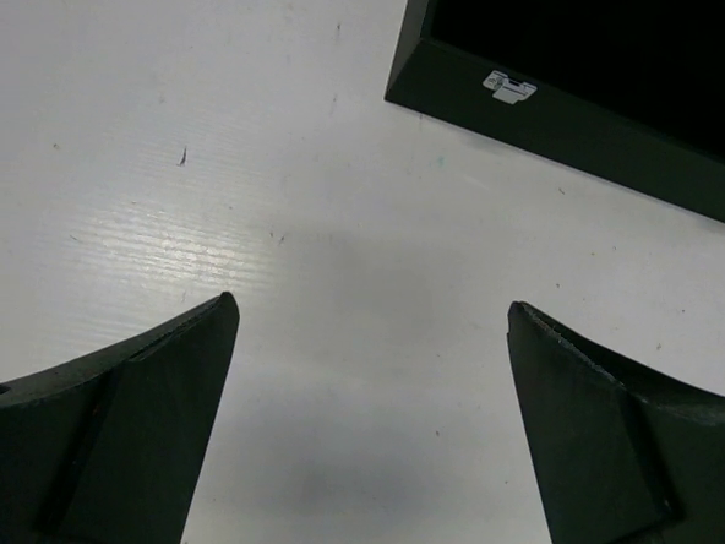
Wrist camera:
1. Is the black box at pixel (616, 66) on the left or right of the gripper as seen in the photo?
right
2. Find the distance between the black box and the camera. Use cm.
approximately 35.7 cm
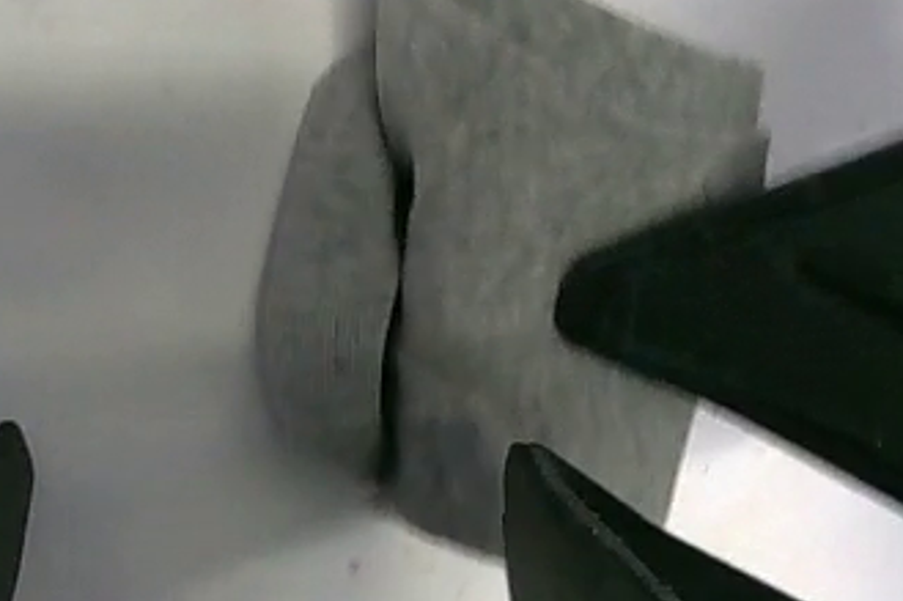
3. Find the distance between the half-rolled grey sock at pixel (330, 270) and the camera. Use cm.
approximately 17.7 cm
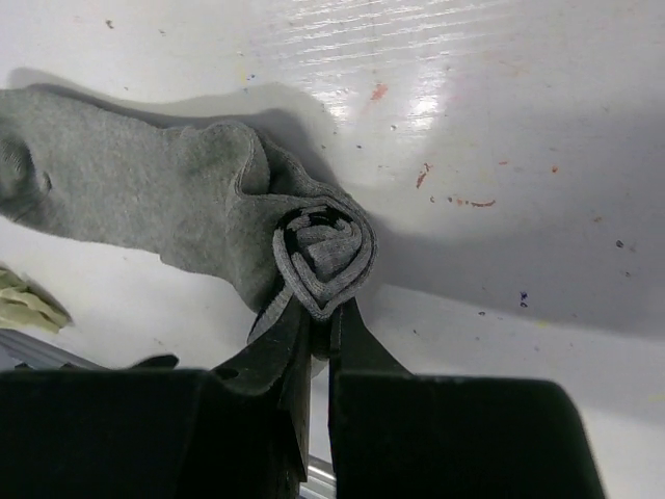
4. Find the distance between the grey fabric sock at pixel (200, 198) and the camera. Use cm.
approximately 16.9 cm
